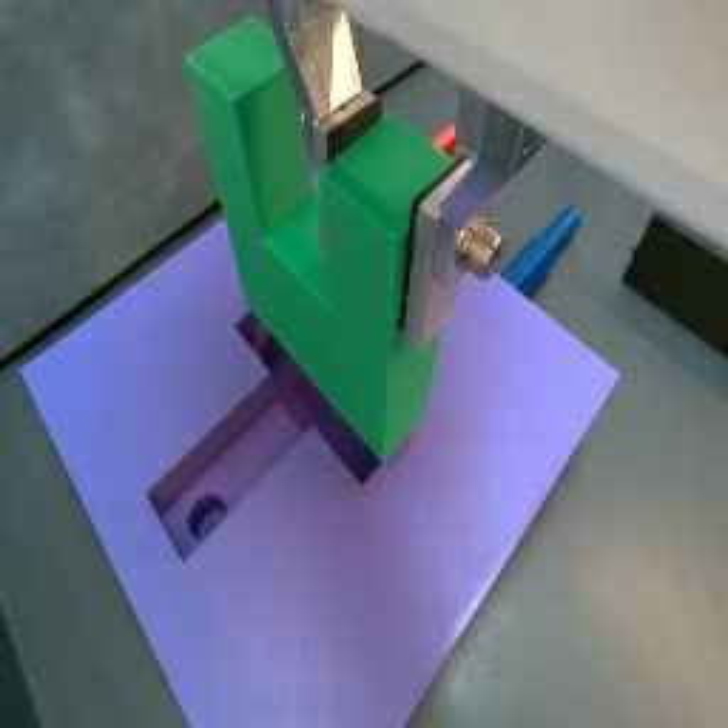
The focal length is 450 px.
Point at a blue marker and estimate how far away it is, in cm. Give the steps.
Position in the image: (536, 260)
Endpoints: (535, 239), (557, 258)
Span in the image = √((557 − 535)² + (258 − 239)²) = 29 px
Real span ≈ 2.1 cm
Depth = focal length × real span ÷ span in the image = 450 × 2.1 ÷ 29 = 32.6 cm
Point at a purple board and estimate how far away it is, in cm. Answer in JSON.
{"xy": [325, 598], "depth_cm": 18.5}
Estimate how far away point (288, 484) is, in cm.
20.9
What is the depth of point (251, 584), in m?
0.188
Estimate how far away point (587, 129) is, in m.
0.065
